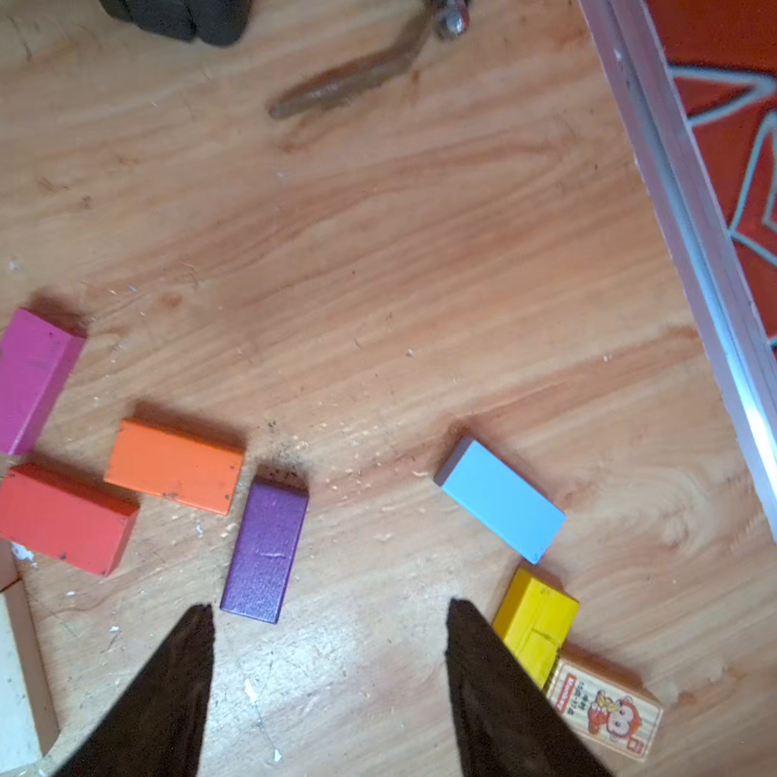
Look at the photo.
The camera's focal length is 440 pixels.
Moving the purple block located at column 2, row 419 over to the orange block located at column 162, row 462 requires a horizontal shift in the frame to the right.
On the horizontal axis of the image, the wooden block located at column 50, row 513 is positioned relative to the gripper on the left.
